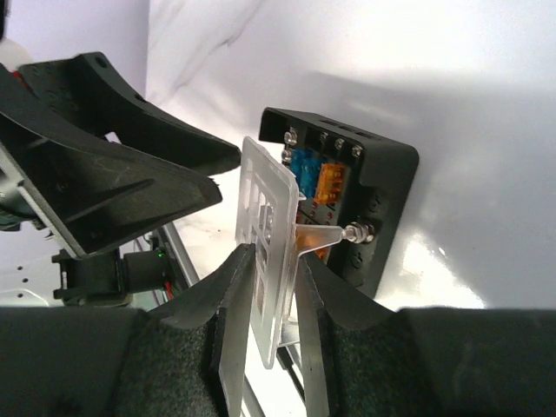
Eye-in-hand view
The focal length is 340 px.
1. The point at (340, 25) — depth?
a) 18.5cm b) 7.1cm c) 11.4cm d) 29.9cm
a)
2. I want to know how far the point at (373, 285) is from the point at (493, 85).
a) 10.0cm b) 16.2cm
a)
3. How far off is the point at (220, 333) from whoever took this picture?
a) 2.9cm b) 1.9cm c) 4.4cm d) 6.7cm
d)
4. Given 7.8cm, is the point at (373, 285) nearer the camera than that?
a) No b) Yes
a)
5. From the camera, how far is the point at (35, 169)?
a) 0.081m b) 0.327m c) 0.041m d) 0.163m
d)
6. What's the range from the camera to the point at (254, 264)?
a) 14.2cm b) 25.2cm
a)
